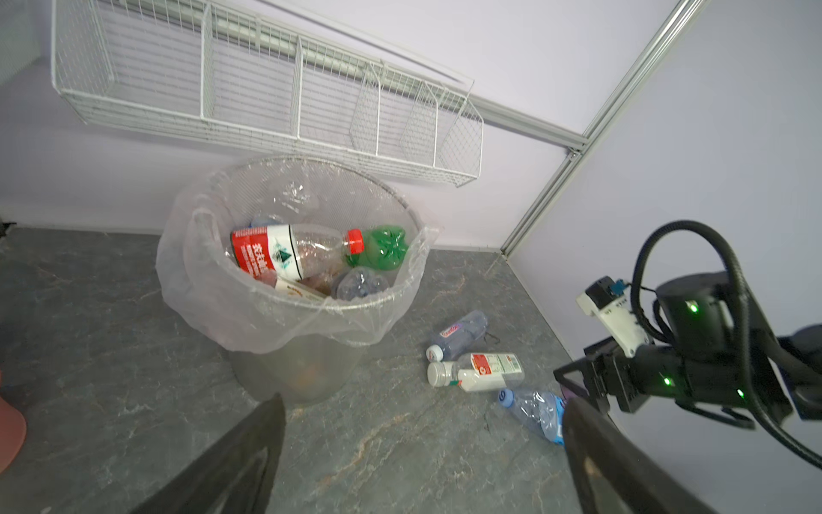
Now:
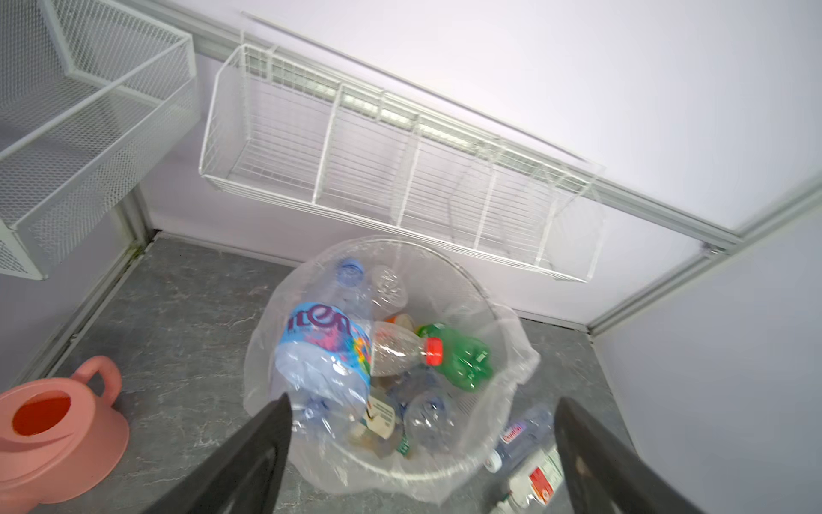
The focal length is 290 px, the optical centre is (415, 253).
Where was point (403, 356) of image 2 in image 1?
[327, 251]
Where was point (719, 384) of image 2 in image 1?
[595, 255]
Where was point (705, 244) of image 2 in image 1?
[567, 149]
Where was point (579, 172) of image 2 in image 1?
[457, 90]
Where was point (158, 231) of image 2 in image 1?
[11, 225]
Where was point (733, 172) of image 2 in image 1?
[570, 80]
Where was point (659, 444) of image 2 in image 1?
[567, 320]
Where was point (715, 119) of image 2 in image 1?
[546, 31]
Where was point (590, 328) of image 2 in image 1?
[503, 249]
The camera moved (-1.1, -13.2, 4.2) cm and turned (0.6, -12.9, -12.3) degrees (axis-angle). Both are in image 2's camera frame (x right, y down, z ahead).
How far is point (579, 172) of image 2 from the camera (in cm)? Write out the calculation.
Match in image 1: (457, 90)
Lens distortion: small, but non-square pixels can throw off triangulation
Depth by eye ≈ 51.3 cm
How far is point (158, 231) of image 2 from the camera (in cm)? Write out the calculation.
Match in image 1: (11, 225)
Lens distortion: small
With the camera's turn undone = (11, 225) rotated by (-0.6, 12.9, 12.3) degrees = (170, 173)
Disparity in y = 173 - 231 = -58 px
Pixels from centre = 173 - 253 = -80 px
Depth = (focal length * move down - pixels from centre * move ahead) / disparity = (290 * (-13.2) - (-80) * 4.2) / (-58) = (-3828 - (-336)) / (-58) = -3492 / (-58) = 60.2 cm
